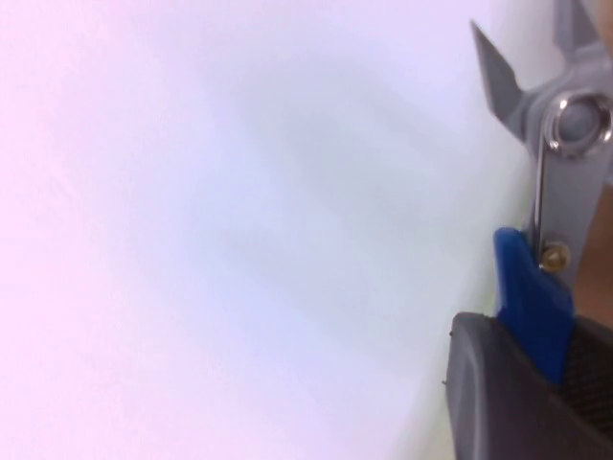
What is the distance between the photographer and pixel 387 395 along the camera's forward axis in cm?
59.0

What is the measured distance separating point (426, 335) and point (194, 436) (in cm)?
22.9

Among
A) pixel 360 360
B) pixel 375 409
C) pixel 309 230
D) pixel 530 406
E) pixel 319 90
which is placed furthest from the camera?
pixel 375 409

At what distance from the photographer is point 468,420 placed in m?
0.099

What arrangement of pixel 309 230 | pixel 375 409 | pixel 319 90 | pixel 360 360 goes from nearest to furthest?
1. pixel 319 90
2. pixel 309 230
3. pixel 360 360
4. pixel 375 409

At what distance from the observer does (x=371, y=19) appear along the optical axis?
333 millimetres

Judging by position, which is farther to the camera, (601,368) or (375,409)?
(375,409)

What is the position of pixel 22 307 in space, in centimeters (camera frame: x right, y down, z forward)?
(-20.2, 4.6, 42.2)

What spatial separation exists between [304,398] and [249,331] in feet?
0.384

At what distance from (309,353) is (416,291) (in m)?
0.103

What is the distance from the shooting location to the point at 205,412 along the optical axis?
49.3cm

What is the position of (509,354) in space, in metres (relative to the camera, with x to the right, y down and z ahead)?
(0.033, 0.018, 0.093)

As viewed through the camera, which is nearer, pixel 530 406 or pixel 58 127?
pixel 530 406

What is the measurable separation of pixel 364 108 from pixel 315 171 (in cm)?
4.9

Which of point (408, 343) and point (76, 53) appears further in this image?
point (408, 343)

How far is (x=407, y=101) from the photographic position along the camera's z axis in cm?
35.2

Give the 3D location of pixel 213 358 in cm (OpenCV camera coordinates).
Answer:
(-7.0, 9.0, 45.4)

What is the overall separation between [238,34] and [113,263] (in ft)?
0.593

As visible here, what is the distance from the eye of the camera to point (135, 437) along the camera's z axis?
494mm

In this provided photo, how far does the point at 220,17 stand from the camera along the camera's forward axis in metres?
0.345

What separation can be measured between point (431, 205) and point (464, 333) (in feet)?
1.070

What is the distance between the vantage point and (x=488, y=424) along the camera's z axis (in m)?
0.072

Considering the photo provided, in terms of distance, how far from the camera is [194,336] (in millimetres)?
441
